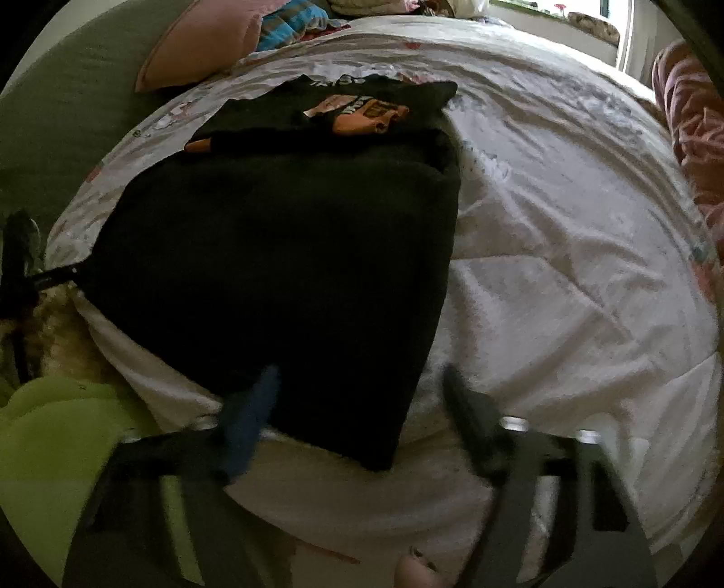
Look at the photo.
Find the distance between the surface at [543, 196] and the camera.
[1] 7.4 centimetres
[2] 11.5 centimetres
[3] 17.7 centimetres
3
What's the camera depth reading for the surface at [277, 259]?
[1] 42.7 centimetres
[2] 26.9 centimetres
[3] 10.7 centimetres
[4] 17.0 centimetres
4
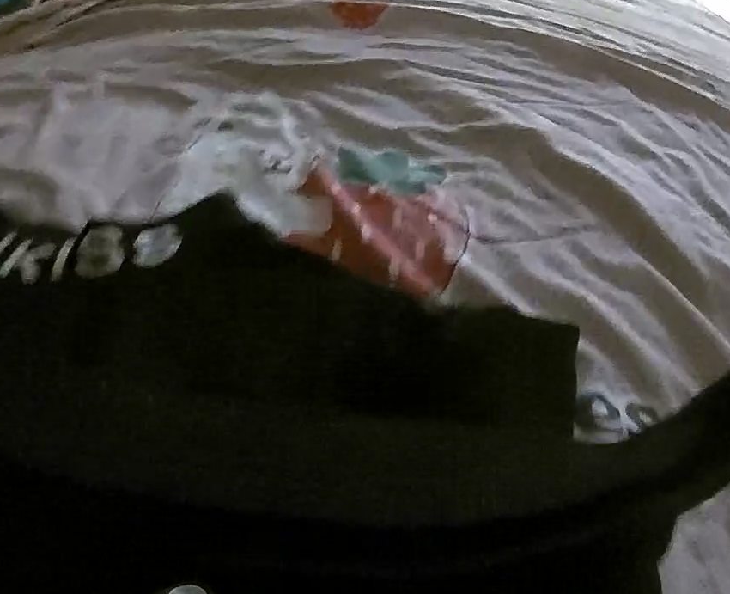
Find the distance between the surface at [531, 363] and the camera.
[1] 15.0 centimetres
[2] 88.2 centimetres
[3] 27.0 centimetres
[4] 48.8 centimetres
1
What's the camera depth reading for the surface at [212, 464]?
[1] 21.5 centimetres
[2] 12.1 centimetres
2
